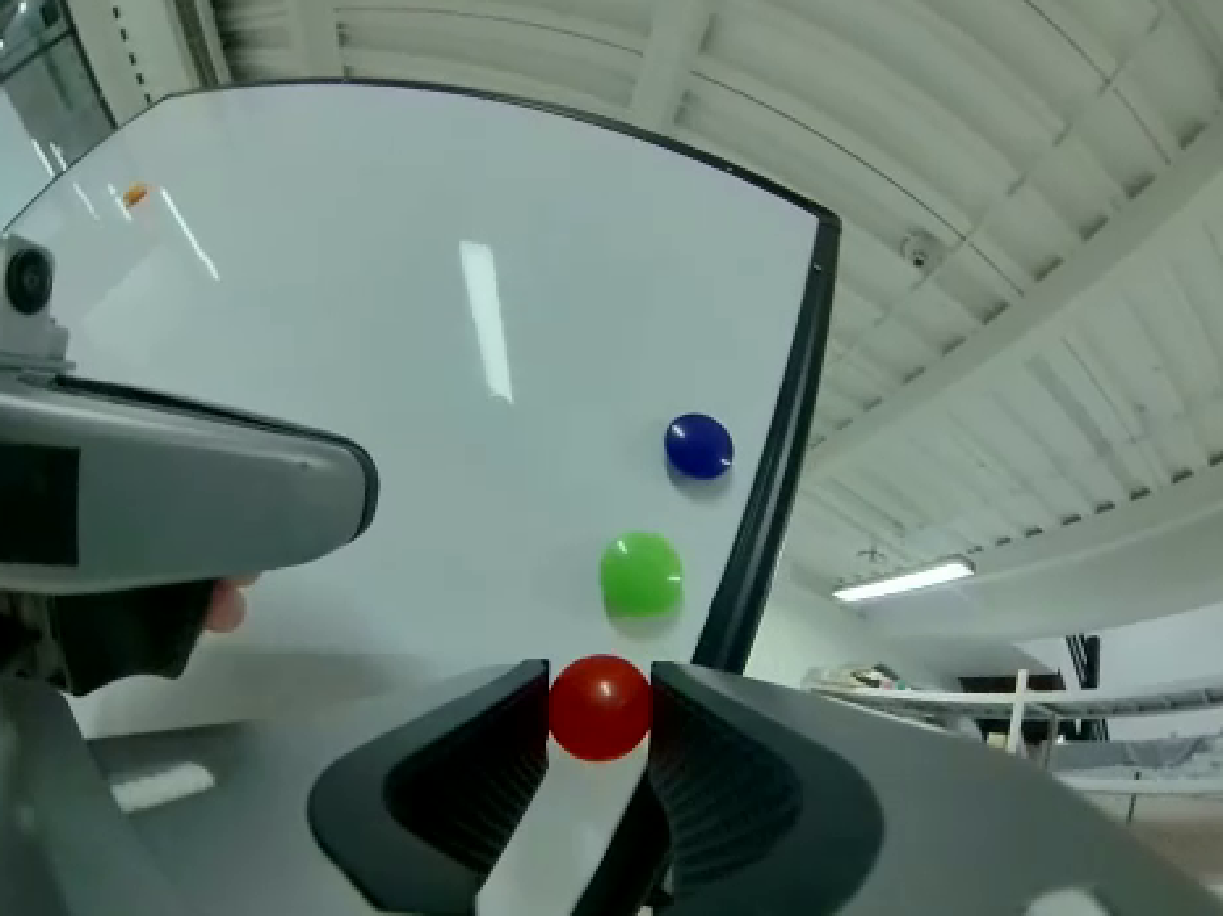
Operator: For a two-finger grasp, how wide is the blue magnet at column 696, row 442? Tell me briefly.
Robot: It's about 1.1 inches across.
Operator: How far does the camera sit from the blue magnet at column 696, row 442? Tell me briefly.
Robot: 6.1 inches from the camera.
